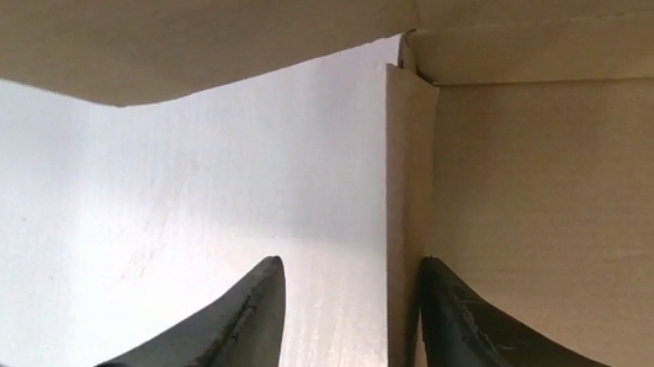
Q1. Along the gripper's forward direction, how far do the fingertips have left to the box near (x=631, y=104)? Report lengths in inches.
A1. 2.0

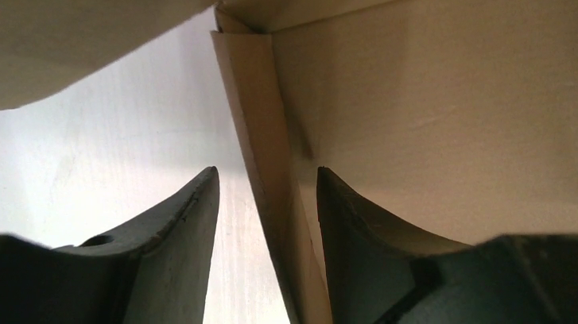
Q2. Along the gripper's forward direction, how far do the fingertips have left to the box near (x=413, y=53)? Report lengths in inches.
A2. 1.3

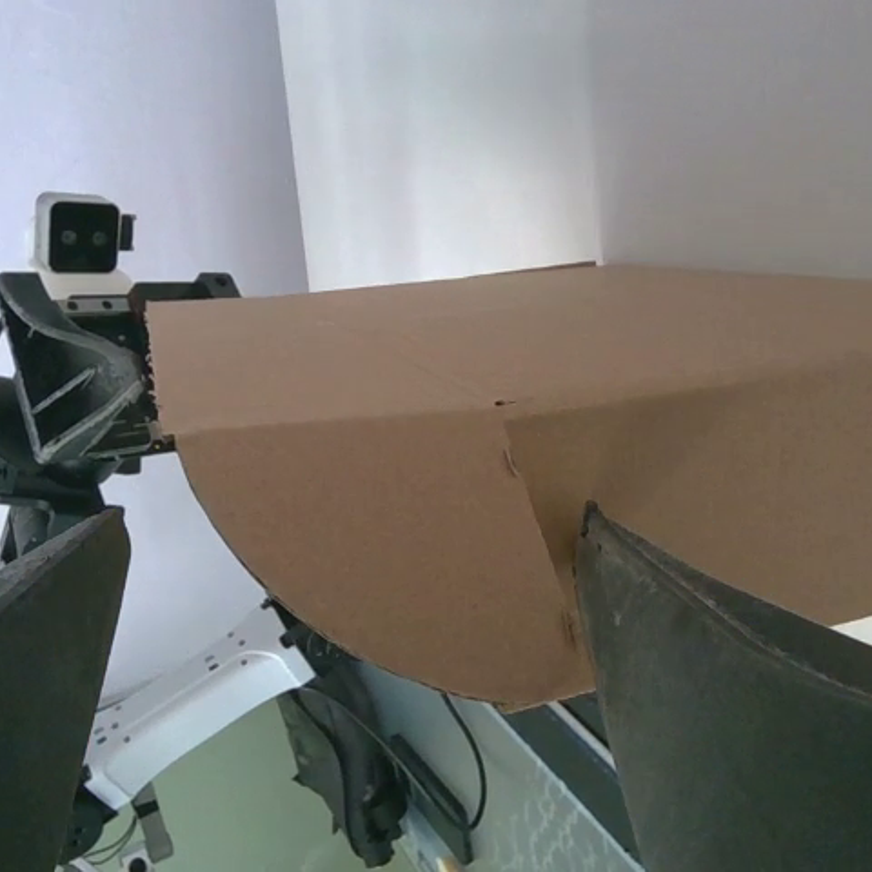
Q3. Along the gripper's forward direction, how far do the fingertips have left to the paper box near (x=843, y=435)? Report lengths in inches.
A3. 1.0

